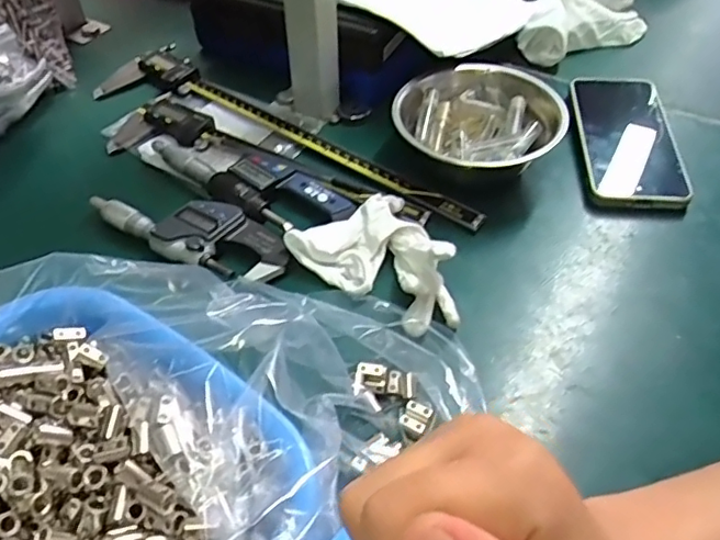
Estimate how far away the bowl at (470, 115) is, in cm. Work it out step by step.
Opposite edges: (391, 121), (570, 121)
Physical size ≈ 14.0 cm
Size in the image = 570 − 391 = 179 px
Focal length ≈ 610 px
Depth = focal length × physical size ÷ size in the image = 610 × 14.0 ÷ 179 = 47.7 cm
